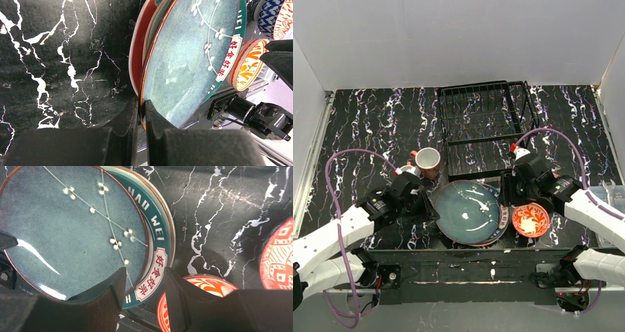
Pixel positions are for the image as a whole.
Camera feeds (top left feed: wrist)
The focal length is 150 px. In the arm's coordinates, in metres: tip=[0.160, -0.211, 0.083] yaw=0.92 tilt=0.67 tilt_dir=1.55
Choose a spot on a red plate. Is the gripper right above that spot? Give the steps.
Red plate: pixel (136, 59)
Spot straight below the gripper: (112, 75)
Gap right in the image ~ 0.013 m
Gap up in the image ~ 0.034 m
Image right, in the arm's axes = (cos(yaw), sin(yaw)) = (cos(0.92), sin(0.92)) = (0.606, 0.796)
Image up, in the arm's axes = (-sin(yaw), cos(yaw)) = (-0.796, 0.606)
Move = gap right * image right + gap up * image up = 0.013 * (0.606, 0.796) + 0.034 * (-0.796, 0.606) = (-0.019, 0.031) m
Target = tip + move = (0.160, -0.211) + (-0.019, 0.031) = (0.141, -0.180) m
Distance to move = sqrt((-0.019)**2 + 0.031**2) = 0.036 m
Lined up (within 0.02 m)? 0.036 >= 0.02, so no
